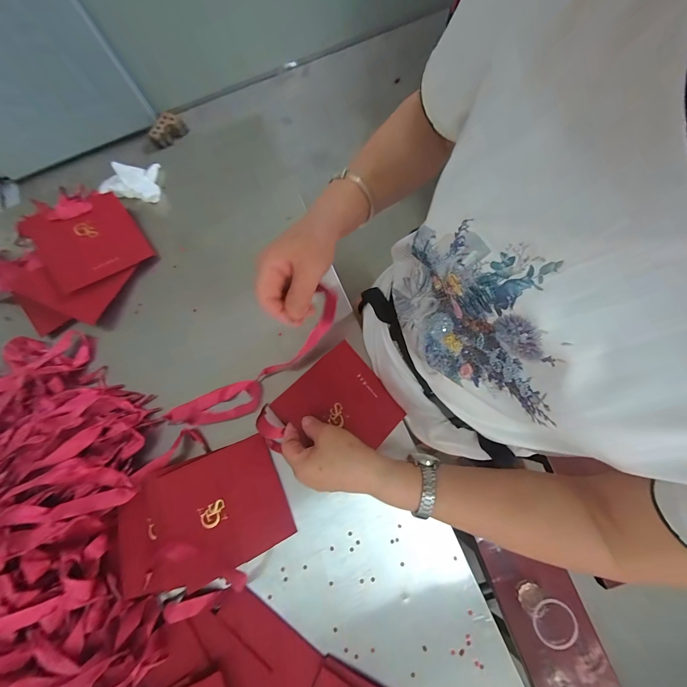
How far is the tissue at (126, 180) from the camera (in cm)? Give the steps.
Edges: (98, 189), (162, 191)
Actual span ~ 11.4 cm
Span in pixels = sqrt((162 - 98)**2 + (191 - 189)**2) = 64 px
Focal length ~ 300 px
Distance = focal length * actual span / span in pixels = 300 * 11.4 / 64 = 53.4 cm
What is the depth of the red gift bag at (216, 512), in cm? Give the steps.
Edges: (148, 538), (282, 486)
Actual span ~ 18.8 cm
Span in pixels = sqrt((282 - 148)**2 + (538 - 486)**2) = 144 px
Distance = focal length * actual span / span in pixels = 300 * 18.8 / 144 = 39.2 cm
